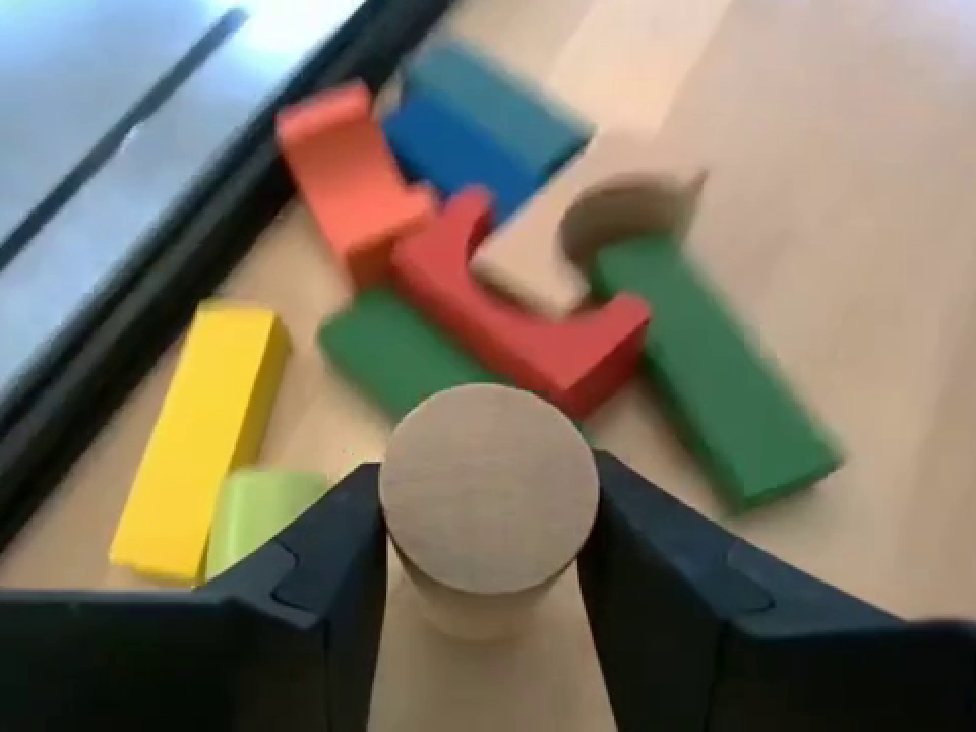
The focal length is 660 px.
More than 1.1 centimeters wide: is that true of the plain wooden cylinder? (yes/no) yes
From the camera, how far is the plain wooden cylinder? That's 8.5 centimeters.
